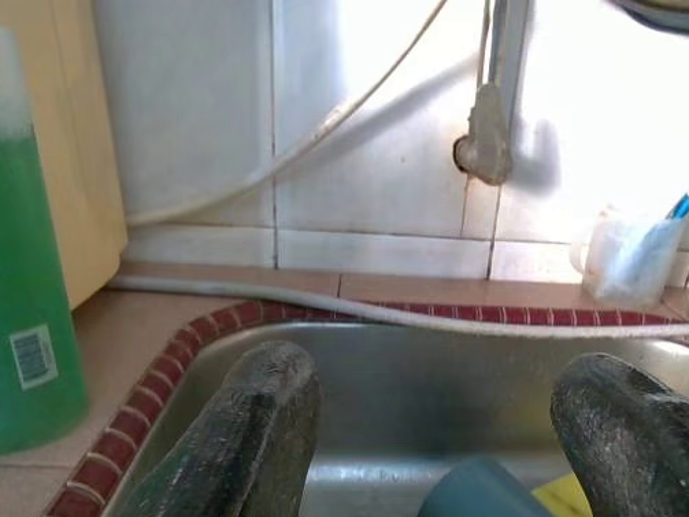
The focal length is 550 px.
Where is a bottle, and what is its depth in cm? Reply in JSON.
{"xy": [22, 398], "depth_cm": 23.8}
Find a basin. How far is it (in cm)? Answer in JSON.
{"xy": [418, 401], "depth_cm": 44.5}
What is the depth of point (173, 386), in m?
0.32
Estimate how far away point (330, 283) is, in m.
0.46
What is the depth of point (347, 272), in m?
0.49
